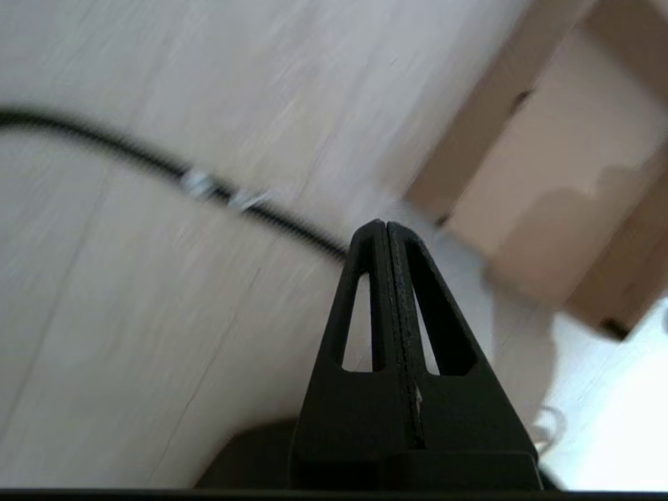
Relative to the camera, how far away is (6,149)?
0.529 metres

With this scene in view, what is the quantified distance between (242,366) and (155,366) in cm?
12.0

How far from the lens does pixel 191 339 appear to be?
63.7 centimetres

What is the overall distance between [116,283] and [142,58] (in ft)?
0.921

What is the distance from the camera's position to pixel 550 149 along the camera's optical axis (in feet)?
2.006

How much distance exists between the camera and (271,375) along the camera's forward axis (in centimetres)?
67.2

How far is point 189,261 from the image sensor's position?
1.978ft

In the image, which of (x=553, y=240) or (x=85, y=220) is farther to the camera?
(x=553, y=240)

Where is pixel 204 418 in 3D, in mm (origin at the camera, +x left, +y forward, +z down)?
(195, 678, 251)

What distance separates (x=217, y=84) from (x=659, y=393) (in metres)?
0.909

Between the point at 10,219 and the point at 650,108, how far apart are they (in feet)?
2.775

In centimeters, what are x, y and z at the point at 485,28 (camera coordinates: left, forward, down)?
(-18.7, 56.0, -27.7)

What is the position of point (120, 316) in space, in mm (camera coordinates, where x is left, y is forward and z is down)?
(287, 612, 89)

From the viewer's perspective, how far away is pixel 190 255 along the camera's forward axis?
0.601m

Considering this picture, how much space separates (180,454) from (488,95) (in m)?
0.668

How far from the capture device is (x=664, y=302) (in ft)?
2.422

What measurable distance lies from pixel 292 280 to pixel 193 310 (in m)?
0.141

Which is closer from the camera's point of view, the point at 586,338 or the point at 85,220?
the point at 85,220

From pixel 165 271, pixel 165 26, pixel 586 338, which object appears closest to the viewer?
pixel 165 26

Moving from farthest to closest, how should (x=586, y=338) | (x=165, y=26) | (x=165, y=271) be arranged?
(x=586, y=338)
(x=165, y=271)
(x=165, y=26)

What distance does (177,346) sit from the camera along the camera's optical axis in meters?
0.637

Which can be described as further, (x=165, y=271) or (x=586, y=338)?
(x=586, y=338)

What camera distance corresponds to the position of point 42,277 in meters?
0.581
